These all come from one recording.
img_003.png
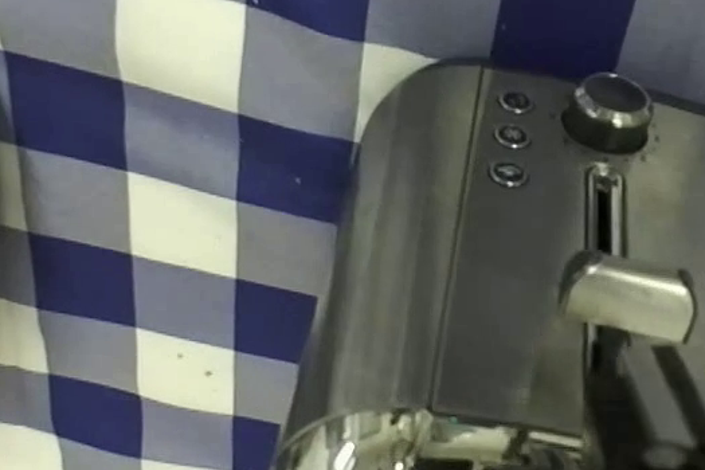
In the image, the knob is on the right.
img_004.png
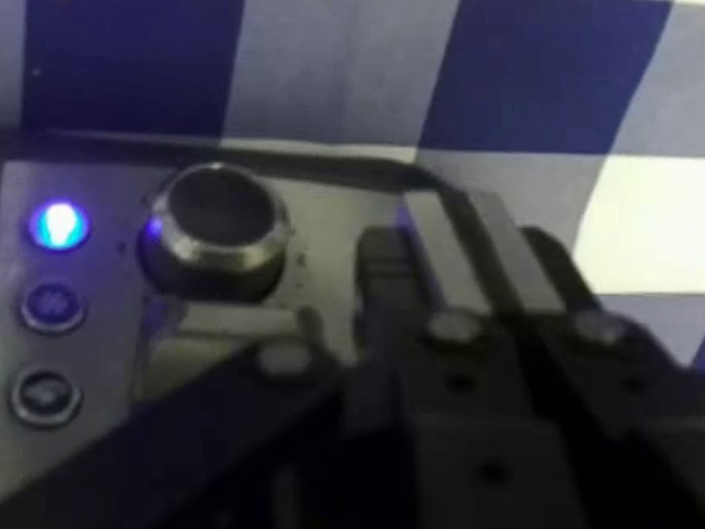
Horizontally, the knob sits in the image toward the left.
